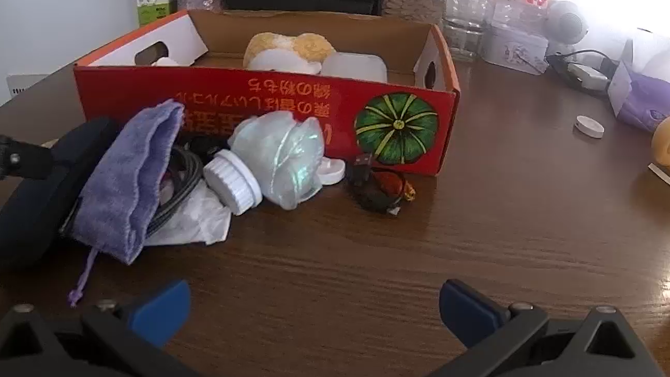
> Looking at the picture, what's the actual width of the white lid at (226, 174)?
roughly 3.8 cm
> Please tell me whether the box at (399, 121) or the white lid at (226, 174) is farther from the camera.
the box
